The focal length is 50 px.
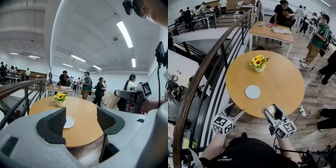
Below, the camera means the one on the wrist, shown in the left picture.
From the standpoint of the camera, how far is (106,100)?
0.223 m

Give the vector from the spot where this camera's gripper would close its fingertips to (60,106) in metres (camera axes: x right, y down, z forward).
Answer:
(-0.313, 0.256, 0.484)

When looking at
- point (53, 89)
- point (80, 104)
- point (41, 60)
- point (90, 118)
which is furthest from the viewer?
point (41, 60)

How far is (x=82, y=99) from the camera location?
111.1cm

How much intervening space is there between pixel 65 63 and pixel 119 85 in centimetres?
655.8

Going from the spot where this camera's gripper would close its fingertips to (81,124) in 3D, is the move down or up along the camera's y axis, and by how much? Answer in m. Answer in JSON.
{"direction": "down", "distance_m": 0.312}

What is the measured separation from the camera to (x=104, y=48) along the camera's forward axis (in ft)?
9.461

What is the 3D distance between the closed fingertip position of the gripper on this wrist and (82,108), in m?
0.673

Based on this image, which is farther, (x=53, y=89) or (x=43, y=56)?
(x=43, y=56)

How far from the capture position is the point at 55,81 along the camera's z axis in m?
5.751

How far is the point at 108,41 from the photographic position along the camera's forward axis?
222.4cm

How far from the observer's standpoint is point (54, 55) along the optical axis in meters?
4.203

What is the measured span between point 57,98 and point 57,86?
5.293ft

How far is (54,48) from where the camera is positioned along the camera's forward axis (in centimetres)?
279.1

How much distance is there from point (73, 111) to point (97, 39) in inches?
136.91

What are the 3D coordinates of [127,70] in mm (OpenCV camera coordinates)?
(4119, -1285, 3809)

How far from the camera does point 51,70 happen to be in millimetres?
5403

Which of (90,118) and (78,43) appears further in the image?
(78,43)

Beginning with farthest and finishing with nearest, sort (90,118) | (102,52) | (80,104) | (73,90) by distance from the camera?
(102,52)
(73,90)
(80,104)
(90,118)

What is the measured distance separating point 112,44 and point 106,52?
0.908 metres

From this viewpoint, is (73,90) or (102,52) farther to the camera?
(102,52)

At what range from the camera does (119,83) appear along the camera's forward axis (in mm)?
4497

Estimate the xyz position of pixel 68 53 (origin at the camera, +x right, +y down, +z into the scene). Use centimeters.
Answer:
(-134.4, -266.6, 370.9)

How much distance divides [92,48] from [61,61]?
14.237ft

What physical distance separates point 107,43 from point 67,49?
2.914 m

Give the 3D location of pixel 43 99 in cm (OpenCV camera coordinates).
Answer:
(-63.6, 25.2, 61.9)

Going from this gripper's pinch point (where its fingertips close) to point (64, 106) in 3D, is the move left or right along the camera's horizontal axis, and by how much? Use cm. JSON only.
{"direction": "left", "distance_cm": 27.6}
